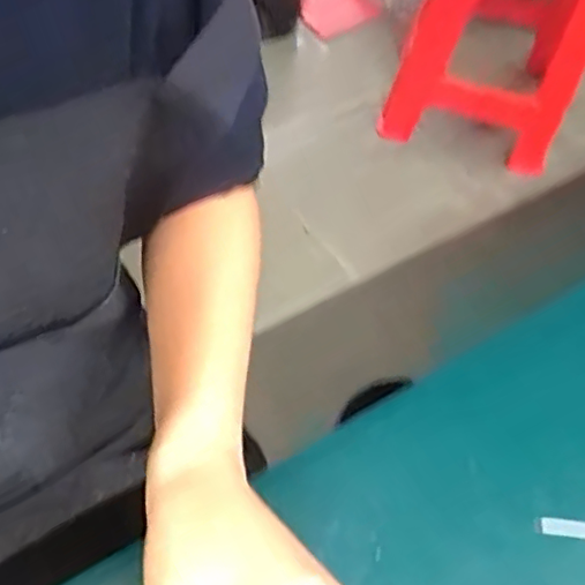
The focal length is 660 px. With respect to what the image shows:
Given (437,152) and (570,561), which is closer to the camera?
(570,561)

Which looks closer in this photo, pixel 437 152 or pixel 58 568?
pixel 58 568

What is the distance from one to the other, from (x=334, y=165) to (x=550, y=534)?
1558mm

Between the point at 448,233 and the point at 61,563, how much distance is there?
1194 millimetres

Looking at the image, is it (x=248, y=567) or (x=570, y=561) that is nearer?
(x=248, y=567)

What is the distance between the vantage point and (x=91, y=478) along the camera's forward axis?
1.324 feet

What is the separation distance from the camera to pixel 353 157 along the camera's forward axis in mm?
1766

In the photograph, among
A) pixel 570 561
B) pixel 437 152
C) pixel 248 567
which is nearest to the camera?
pixel 248 567

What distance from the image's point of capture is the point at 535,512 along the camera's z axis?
331 mm

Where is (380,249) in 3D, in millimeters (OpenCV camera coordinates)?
(202, -95, 1670)

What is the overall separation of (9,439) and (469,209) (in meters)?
1.35

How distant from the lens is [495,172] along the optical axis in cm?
154.0

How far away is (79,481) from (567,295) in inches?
50.77

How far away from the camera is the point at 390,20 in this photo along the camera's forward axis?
170.7 centimetres

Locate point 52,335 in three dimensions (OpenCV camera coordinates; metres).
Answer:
(-0.110, 0.020, 0.291)

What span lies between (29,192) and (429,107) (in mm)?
1366

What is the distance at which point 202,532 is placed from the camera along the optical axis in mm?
215

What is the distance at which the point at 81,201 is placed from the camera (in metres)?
0.25

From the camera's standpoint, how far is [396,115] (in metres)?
1.55

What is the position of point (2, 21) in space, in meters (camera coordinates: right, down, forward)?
(-0.090, -0.083, 0.205)

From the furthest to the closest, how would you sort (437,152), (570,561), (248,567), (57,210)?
(437,152)
(570,561)
(57,210)
(248,567)

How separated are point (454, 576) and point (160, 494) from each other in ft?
0.55

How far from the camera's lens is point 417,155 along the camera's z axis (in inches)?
62.48
